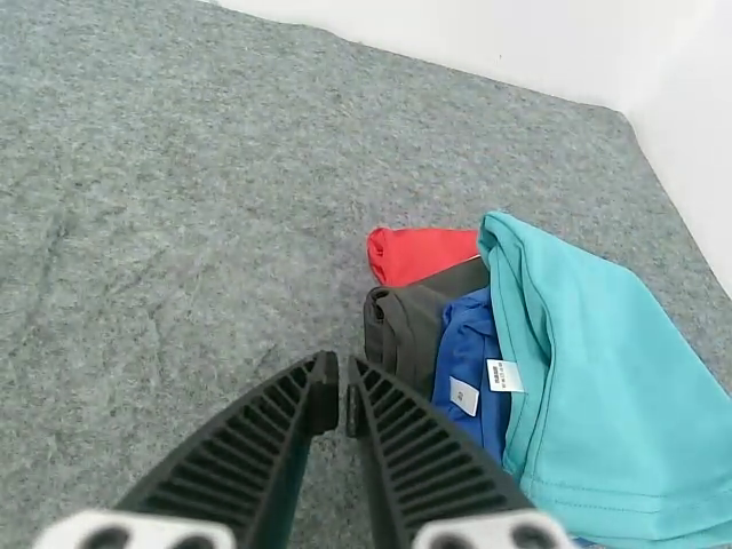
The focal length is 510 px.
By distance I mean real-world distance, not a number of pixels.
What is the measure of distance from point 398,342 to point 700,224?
44.3 centimetres

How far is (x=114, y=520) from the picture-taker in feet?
0.240

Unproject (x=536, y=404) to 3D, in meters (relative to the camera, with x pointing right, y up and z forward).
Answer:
(0.070, -0.056, 0.225)

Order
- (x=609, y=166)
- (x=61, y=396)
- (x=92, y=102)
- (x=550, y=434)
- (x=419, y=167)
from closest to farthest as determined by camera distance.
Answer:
(x=550, y=434)
(x=61, y=396)
(x=92, y=102)
(x=419, y=167)
(x=609, y=166)

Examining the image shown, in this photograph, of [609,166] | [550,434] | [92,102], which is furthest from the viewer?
[609,166]

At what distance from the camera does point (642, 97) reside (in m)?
0.625

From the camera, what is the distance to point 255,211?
1.147 feet

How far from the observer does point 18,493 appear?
223 millimetres

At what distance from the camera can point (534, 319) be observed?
0.784 ft

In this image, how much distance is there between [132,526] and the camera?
0.072 meters

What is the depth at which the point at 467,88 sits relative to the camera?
1.718 ft

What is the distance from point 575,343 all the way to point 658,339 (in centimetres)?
5.4

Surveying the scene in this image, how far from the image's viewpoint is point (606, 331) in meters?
0.245

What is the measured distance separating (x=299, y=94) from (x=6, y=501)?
1.113ft

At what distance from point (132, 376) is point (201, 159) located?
0.530ft

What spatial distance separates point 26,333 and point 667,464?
31.0 centimetres

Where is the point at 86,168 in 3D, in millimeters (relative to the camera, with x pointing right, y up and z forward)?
(-181, 66, 323)

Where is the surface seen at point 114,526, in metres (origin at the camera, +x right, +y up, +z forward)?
(-0.037, -0.035, 0.073)

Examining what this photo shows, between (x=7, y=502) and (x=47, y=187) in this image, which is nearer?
(x=7, y=502)

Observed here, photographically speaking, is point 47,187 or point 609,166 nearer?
point 47,187

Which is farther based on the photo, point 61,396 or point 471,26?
point 471,26

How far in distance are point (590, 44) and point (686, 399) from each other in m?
0.460

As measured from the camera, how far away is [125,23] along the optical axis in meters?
0.407
